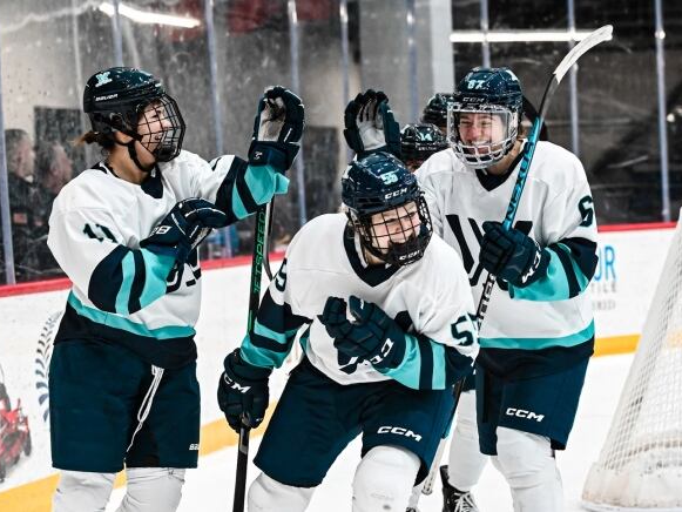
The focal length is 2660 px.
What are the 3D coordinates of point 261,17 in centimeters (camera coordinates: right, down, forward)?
(-41, -124, 1383)

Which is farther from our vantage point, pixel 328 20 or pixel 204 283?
pixel 328 20

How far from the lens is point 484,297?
572cm

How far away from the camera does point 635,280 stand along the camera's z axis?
1475cm

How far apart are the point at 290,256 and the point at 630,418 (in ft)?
9.43

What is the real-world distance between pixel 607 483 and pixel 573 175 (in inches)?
78.0

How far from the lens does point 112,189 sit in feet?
16.7

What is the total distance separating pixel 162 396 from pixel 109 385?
0.43 ft

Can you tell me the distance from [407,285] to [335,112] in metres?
10.1

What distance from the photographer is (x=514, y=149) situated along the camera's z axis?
576 cm

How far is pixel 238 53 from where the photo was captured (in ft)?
43.8

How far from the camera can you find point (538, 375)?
5.74 meters

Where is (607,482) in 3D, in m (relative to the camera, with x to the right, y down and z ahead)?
(0.74, 0.63, 7.42)

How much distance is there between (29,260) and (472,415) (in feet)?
10.1

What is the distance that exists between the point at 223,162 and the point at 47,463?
2.50m

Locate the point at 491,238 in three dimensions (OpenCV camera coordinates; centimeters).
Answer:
(30, -3, 527)

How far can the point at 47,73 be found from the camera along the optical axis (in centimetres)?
1007

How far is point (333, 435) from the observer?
4887mm

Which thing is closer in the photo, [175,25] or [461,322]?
[461,322]

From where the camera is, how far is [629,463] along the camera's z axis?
7.45 metres

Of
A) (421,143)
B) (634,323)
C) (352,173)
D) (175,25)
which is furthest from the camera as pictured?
(634,323)

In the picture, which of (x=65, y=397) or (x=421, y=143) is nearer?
(x=65, y=397)

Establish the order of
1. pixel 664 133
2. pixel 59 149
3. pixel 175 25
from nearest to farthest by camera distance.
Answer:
pixel 59 149, pixel 175 25, pixel 664 133
